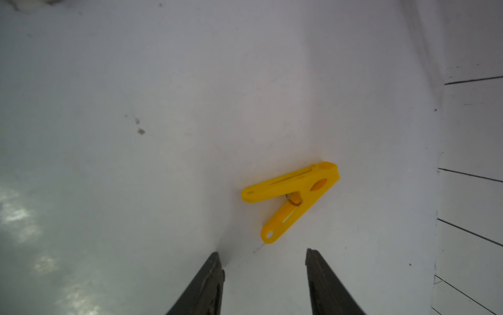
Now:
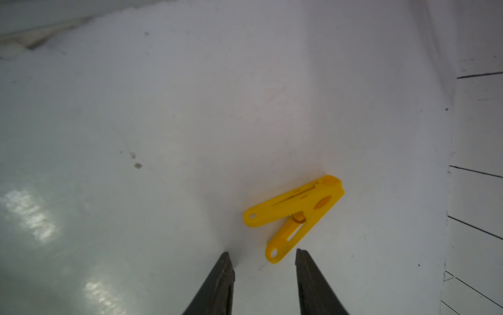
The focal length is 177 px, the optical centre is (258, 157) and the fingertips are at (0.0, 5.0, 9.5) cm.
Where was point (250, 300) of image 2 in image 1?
[243, 286]
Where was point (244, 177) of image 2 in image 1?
[243, 155]
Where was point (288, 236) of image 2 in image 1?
[284, 218]
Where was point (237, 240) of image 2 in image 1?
[233, 222]
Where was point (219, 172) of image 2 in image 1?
[219, 147]
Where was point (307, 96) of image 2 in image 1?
[306, 83]
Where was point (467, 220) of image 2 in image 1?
[457, 223]
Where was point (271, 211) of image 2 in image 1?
[269, 189]
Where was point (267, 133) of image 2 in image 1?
[267, 114]
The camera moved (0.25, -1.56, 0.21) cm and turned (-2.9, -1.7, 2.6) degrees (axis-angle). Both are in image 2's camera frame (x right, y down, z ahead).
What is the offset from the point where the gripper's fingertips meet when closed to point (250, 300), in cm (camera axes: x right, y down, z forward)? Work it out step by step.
Match in image 1: (243, 286)
Lens distortion: small
Corrected for the turn = (243, 286) rotated by (2.9, 1.7, -2.6) degrees = (254, 273)
Parallax in y = 273 - 300 = -27 px
Pixels from centre = 273 - 157 = 116 px
Depth = (focal length · move down - pixels from centre · move ahead) / parallax = (177 · (-1.56) - 116 · 0.21) / (-27) = (-276.12 - 24.36) / (-27) = -300.48 / (-27) = 11.1 cm
Right of the camera ≈ -0.5 cm
Down from the camera ≈ 8.4 cm
From the fingertips = (right, down, depth) - fingertips = (-0.5, 8.4, 11.1) - (0.0, 5.0, 9.5) = (-0.5, 3.4, 1.6) cm
Between the fingers? no
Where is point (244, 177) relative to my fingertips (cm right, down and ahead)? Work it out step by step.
Match in image 1: (243, 155)
Lens distortion: small
Corrected for the turn = (243, 155) rotated by (2.9, 1.7, -2.6) degrees = (248, 147)
Parallax in y = 147 - 177 = -30 px
Pixels from centre = 147 - 157 = -10 px
Depth = (focal length · move down - pixels from centre · move ahead) / parallax = (177 · (-1.56) - (-10) · 0.21) / (-30) = (-276.12 - (-2.1)) / (-30) = -274.02 / (-30) = 9.1 cm
Right of the camera = (x - centre x) · depth / focal length = (244 - 258) · 9.1 / 177 = -0.7 cm
Down from the camera = (y - centre y) · depth / focal length = (177 - 157) · 9.1 / 177 = 1.0 cm
From the fingertips = (right, down, depth) - fingertips = (-0.7, 1.0, 9.1) - (0.0, 5.0, 9.5) = (-0.7, -4.0, -0.4) cm
Between the fingers? no
